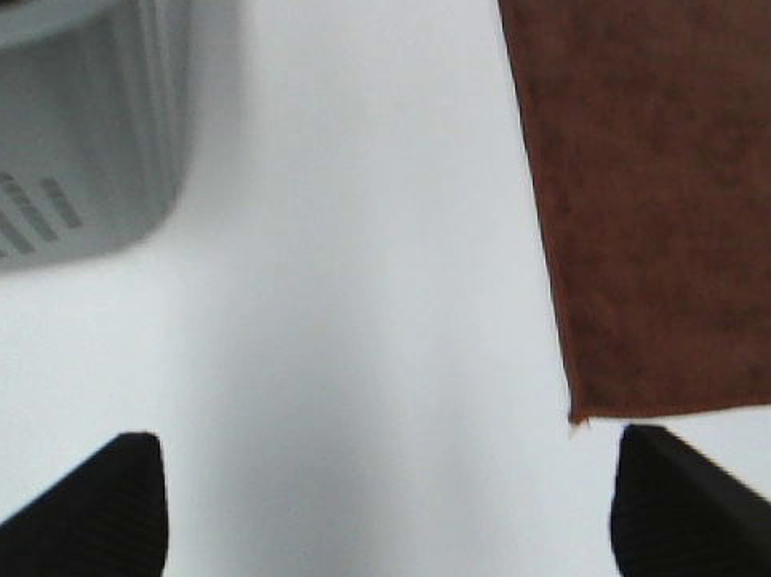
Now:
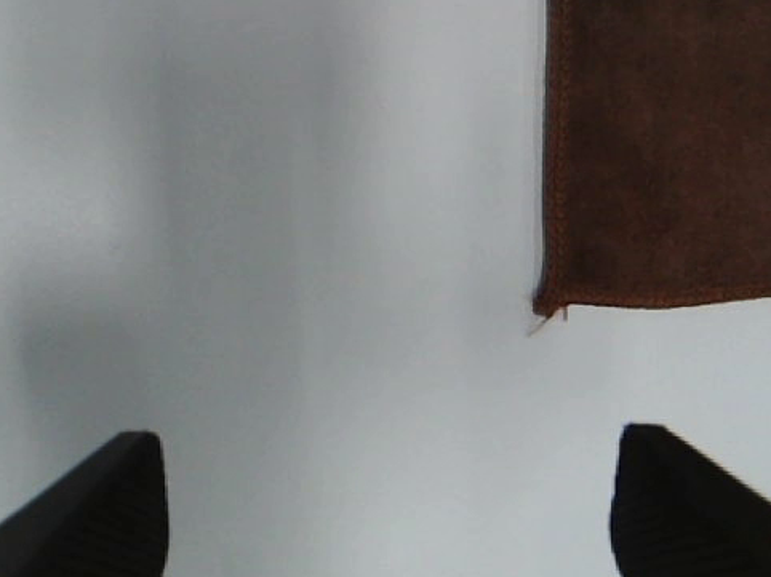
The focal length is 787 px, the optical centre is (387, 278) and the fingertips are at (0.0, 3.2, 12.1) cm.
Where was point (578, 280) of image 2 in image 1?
[591, 403]
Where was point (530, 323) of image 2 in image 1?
[568, 431]
